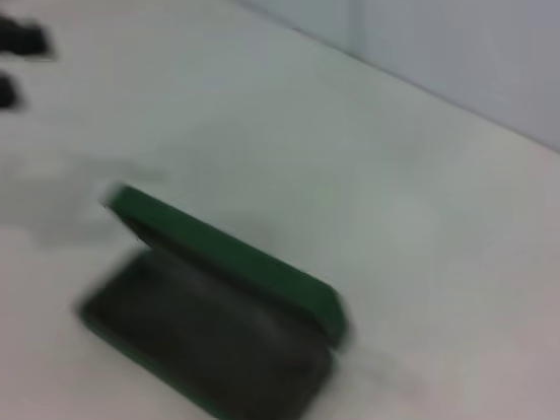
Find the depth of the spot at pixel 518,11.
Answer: roughly 483mm
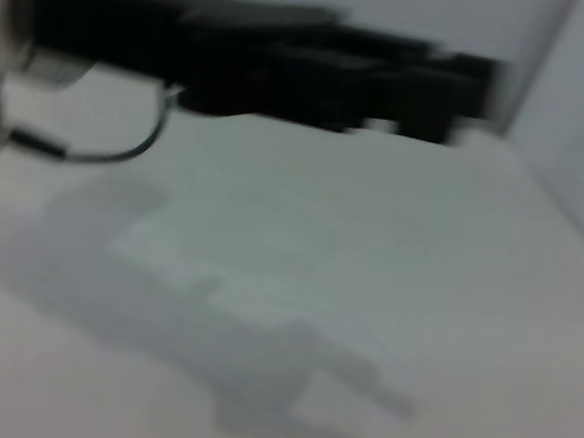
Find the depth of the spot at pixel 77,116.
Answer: roughly 570mm
